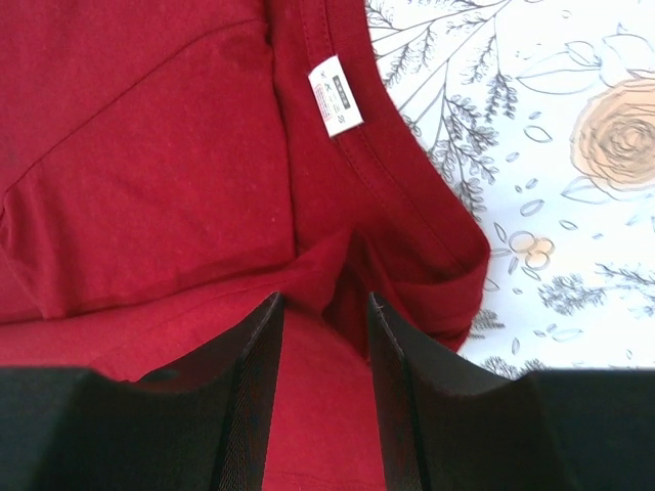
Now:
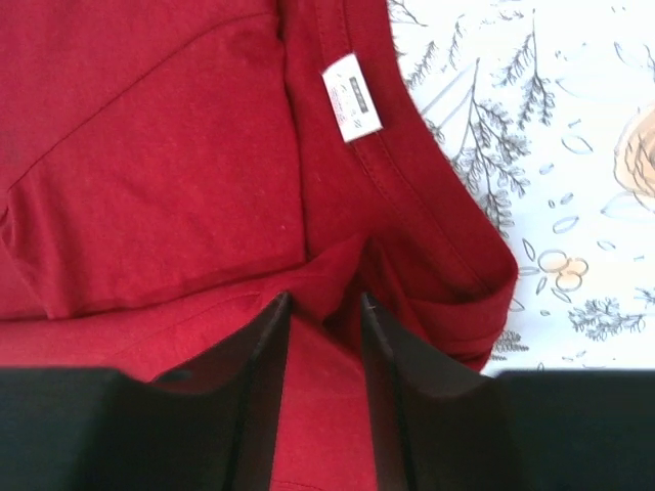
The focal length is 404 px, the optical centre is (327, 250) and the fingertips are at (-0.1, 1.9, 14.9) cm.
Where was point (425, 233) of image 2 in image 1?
[405, 220]
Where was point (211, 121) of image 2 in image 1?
[204, 121]
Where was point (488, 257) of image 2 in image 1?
[464, 240]
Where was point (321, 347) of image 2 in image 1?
[313, 335]
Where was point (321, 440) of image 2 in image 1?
[313, 426]
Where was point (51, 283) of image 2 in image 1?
[47, 284]
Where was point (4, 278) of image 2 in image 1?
[1, 280]
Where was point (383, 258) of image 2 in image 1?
[368, 246]
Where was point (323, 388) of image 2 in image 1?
[315, 374]
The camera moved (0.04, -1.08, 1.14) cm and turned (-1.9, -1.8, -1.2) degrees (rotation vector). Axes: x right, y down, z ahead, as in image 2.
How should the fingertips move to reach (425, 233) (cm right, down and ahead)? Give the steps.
Same point in image 1: (405, 220)
Lens distortion: small
With the camera's turn undone = (405, 220) rotated by (1.9, 1.8, 1.2) degrees = (419, 208)
Shift in y = 208 - 233 = -25 px
Pixels from centre = 208 - 250 = -42 px
Depth = (focal length * move down - pixels from centre * move ahead) / shift = (404 * (-1.08) - (-42) * 1.14) / (-25) = (-436.32 - (-47.88)) / (-25) = -388.44 / (-25) = 15.5 cm
Right of the camera = (x - centre x) * depth / focal length = (425 - 327) * 15.5 / 404 = 3.8 cm
Down from the camera = (y - centre y) * depth / focal length = (233 - 250) * 15.5 / 404 = -0.7 cm
Offset = (right, down, depth) - fingertips = (3.8, -0.7, 15.5) - (-0.1, 1.9, 14.9) = (3.9, -2.6, 0.6) cm
If I closed now, would that point be between the fingertips? no
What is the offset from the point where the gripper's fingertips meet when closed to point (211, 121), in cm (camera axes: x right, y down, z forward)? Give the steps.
Same point in image 1: (204, 121)
Lens distortion: small
With the camera's turn undone = (204, 121) rotated by (1.9, 1.8, 1.2) degrees = (219, 105)
Shift in y = 105 - 121 = -16 px
Pixels from centre = 105 - 250 = -145 px
Depth = (focal length * move down - pixels from centre * move ahead) / shift = (404 * (-1.08) - (-145) * 1.14) / (-16) = (-436.32 - (-165.3)) / (-16) = -271.02 / (-16) = 16.9 cm
Right of the camera = (x - centre x) * depth / focal length = (211 - 327) * 16.9 / 404 = -4.9 cm
Down from the camera = (y - centre y) * depth / focal length = (121 - 250) * 16.9 / 404 = -5.4 cm
Offset = (right, down, depth) - fingertips = (-4.9, -5.4, 16.9) - (-0.1, 1.9, 14.9) = (-4.8, -7.3, 2.0) cm
If I closed now, would that point be between the fingertips? no
